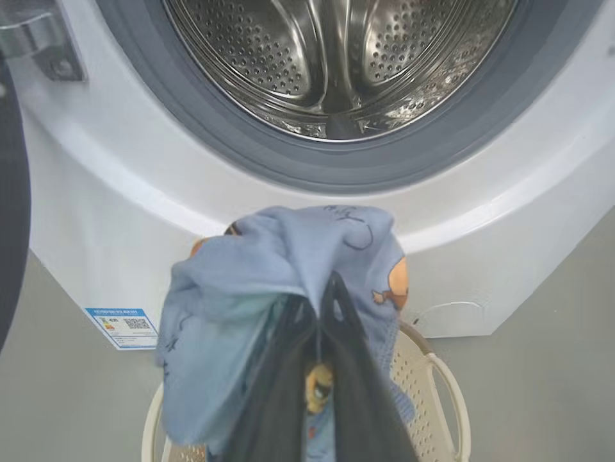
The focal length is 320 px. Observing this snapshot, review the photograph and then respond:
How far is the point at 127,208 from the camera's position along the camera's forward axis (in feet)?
0.89

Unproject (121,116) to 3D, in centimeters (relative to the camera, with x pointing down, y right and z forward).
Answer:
(-7.8, -12.7, 21.8)

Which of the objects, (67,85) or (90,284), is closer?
(67,85)

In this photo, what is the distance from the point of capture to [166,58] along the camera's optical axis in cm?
19.6

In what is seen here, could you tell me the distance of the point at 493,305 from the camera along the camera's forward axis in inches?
14.52

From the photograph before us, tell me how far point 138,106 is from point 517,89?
26.5cm

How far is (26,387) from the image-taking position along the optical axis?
38.3 centimetres

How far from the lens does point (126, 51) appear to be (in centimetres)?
18.7

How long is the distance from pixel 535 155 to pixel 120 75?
0.31 m

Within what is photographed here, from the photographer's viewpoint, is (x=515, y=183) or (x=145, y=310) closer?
(x=515, y=183)

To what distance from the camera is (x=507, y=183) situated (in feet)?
0.86

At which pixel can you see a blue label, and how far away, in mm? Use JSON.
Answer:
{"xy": [126, 325], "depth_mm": 378}

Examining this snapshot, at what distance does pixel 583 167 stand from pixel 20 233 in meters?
0.38

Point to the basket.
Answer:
[445, 384]

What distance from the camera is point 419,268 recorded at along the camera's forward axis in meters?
0.32

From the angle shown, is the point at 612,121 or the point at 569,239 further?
the point at 569,239

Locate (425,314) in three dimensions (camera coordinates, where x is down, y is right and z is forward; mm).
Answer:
(103, 145, 384)

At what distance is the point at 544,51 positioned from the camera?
18.8 centimetres

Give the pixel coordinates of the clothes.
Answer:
(276, 269)

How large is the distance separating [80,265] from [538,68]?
419mm
